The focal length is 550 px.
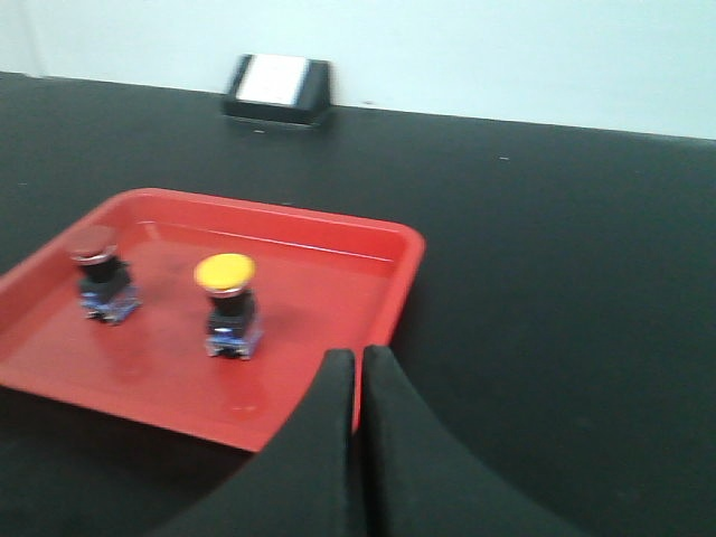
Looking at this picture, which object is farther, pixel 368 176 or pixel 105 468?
pixel 368 176

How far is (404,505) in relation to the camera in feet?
0.210

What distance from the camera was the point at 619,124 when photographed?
0.771 meters

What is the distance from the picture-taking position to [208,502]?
0.211ft

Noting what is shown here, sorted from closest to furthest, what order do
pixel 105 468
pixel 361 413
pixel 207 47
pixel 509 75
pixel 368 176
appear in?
1. pixel 361 413
2. pixel 105 468
3. pixel 368 176
4. pixel 509 75
5. pixel 207 47

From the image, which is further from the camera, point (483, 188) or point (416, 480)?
point (483, 188)

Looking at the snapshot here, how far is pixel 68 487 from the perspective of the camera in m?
0.345

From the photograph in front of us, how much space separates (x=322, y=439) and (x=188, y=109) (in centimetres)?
87.8

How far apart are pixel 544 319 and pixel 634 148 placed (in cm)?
38.9

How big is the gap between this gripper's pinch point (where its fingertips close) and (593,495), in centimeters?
28.0

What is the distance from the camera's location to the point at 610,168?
0.682m

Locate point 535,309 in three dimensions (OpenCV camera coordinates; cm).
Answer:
(15.2, 4.9, 47.0)

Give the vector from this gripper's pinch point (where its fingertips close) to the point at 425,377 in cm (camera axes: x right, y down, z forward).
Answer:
(5.1, 6.4, 29.0)

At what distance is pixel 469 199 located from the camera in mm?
626

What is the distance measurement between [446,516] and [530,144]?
0.739m

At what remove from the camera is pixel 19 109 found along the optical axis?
88.6 cm

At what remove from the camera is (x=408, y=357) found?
0.426 m

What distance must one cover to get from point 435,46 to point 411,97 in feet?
0.277

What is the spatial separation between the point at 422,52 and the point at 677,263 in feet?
1.492

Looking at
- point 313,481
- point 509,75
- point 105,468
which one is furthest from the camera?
point 509,75

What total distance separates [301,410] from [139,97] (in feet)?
3.105

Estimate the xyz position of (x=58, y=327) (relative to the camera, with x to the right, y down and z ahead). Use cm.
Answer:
(-24.6, 6.3, 46.0)

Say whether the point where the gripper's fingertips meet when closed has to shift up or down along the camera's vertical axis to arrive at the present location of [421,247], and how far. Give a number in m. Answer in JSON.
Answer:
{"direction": "up", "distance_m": 0.033}

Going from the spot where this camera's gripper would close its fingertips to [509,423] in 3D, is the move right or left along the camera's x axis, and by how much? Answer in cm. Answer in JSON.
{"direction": "right", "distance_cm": 10.3}

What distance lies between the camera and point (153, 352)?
1.421 ft

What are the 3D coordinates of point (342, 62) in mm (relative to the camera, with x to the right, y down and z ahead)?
(-21, -288, 841)

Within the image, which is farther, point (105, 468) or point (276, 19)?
point (276, 19)
